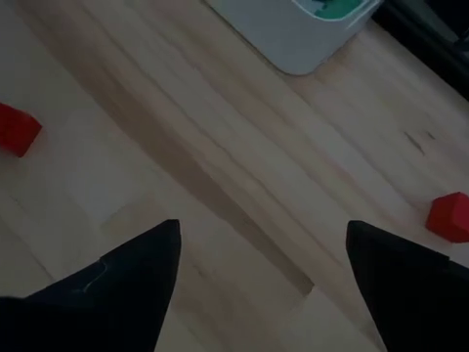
Q: Looking at the gripper, is the red block at column 6, row 127 off to its left or its right?
A: left
Q: For the gripper to line up with the red block at column 6, row 127, what vertical move in the tool frame is needed in m?
A: up by 0.007 m
Q: What distance is the red block at column 6, row 127 from the camera at in m?
A: 0.239 m
